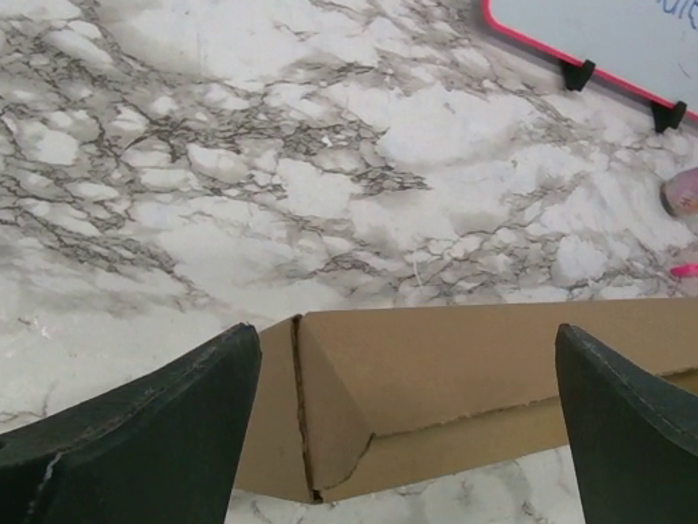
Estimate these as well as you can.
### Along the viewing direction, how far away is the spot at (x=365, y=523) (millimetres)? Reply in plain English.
Looks like 382 millimetres.

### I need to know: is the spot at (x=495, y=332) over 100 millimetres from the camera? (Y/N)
Y

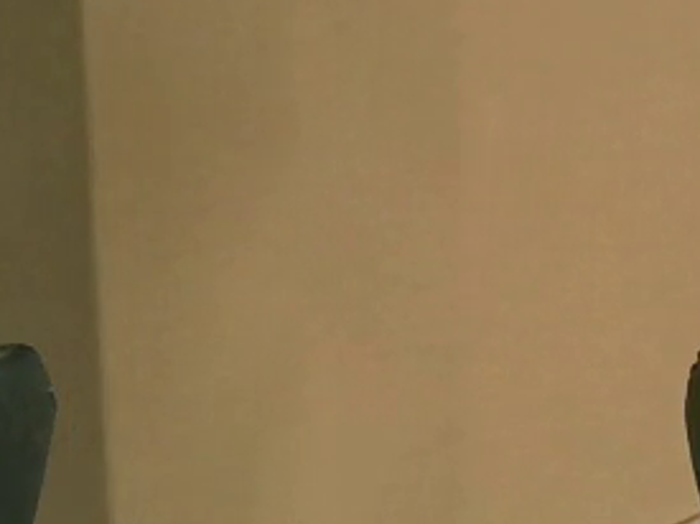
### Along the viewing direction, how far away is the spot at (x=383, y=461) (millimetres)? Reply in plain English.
Looks like 233 millimetres.

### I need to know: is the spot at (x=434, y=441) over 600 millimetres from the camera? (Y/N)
N

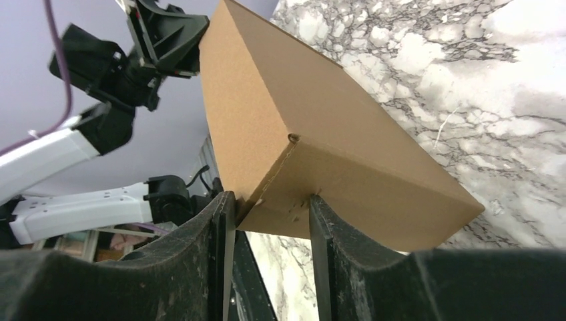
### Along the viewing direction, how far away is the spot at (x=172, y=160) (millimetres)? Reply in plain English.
Looks like 823 millimetres.

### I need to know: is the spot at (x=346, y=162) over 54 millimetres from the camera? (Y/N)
Y

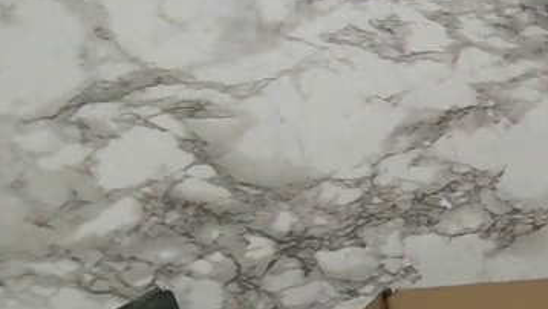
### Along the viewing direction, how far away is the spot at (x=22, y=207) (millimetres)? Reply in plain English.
Looks like 419 millimetres.

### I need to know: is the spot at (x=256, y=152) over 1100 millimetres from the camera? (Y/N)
N

